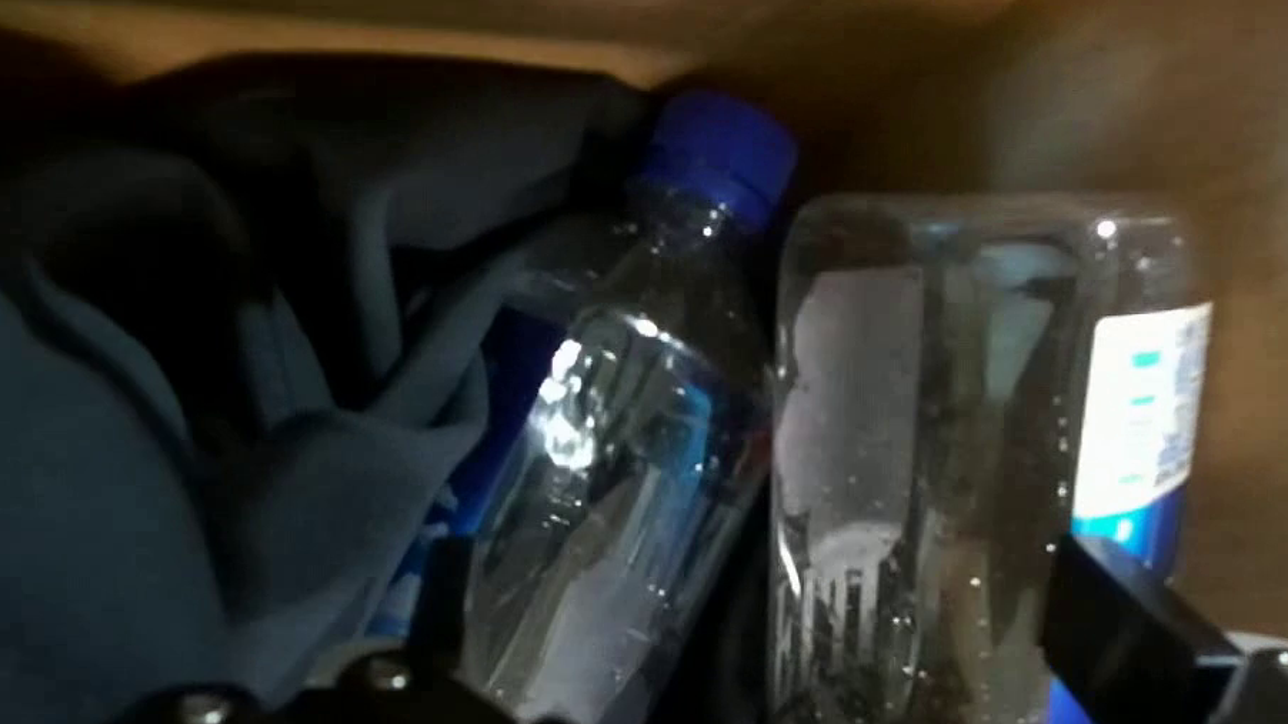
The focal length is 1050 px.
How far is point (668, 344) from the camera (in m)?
0.186
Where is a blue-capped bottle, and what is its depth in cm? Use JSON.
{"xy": [991, 314], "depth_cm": 15.3}
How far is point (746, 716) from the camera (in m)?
0.197
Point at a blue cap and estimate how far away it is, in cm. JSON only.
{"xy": [724, 150], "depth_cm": 20.0}
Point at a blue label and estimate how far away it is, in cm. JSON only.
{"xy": [521, 343], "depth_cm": 18.0}
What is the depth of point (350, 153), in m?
0.165
